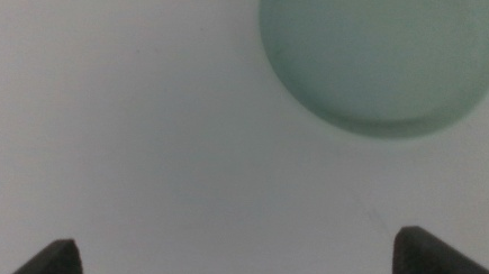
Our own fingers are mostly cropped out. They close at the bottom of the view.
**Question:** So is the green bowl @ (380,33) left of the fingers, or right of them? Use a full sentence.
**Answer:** The lateral correction needed for the green bowl is to the right.

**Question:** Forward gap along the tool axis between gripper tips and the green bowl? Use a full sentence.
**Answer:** Counting only the direction the gripper points, the green bowl is ahead of the jaw tips by 0.304 m.

